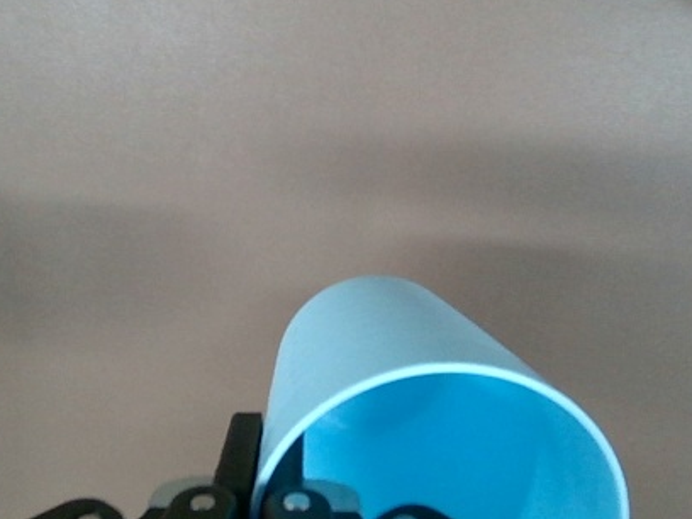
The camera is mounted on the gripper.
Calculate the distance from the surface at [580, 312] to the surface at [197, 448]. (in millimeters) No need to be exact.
229 mm
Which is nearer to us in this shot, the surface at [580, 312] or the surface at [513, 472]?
the surface at [513, 472]
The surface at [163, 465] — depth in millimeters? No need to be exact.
383 mm
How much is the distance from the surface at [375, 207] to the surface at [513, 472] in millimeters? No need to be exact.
181 mm
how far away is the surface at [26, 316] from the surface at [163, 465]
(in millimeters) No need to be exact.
117 mm
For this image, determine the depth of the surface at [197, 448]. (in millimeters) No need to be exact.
381 mm
